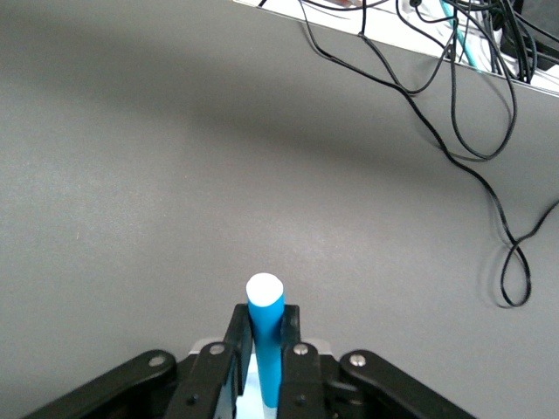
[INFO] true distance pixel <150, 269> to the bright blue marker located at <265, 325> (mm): 222
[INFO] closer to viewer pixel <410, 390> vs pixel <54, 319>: pixel <410, 390>
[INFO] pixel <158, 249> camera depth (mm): 336
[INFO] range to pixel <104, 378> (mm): 102
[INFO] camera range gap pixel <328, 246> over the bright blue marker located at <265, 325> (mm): 219
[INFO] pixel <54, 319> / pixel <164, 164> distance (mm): 179
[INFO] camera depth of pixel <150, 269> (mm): 329
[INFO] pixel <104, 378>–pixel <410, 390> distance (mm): 91
